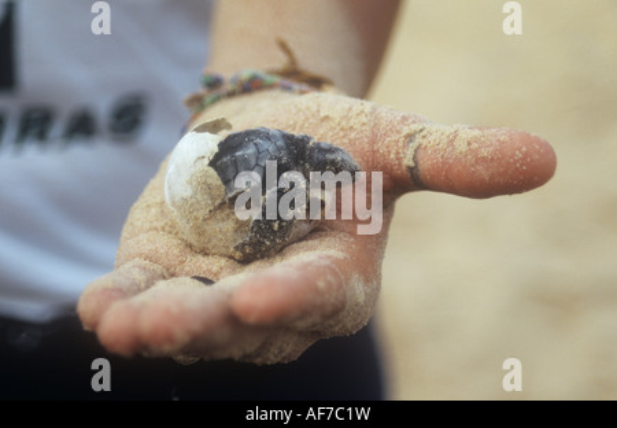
Ignore everything else; how wide is the turtle hatchling?
(A) 1.6 inches (B) 0.9 inches
(A) 1.6 inches
Which one is more distant from the lens: the beaded bracelet at (257, 82) or the turtle hatchling?
(A) the turtle hatchling (B) the beaded bracelet
(B) the beaded bracelet
How far from the beaded bracelet at (257, 82) is the turtle hatchling at (221, 189)?
(A) 3.3 inches (B) 7.2 inches
(A) 3.3 inches
